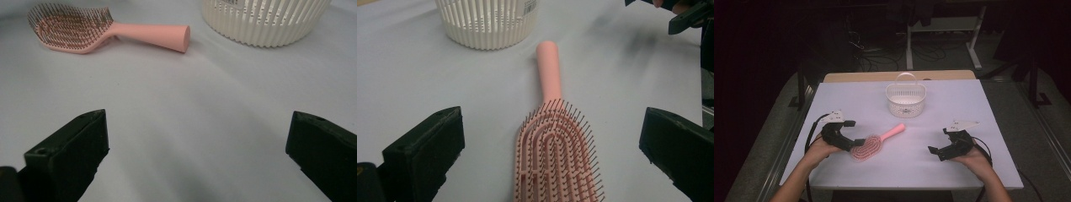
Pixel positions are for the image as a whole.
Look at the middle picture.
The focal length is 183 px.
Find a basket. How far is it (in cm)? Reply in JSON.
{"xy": [487, 21], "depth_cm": 21.7}
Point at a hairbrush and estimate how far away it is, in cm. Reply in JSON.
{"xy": [555, 160], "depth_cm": 16.3}
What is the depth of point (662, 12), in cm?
43.8
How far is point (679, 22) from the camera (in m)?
0.223
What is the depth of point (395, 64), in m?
0.220
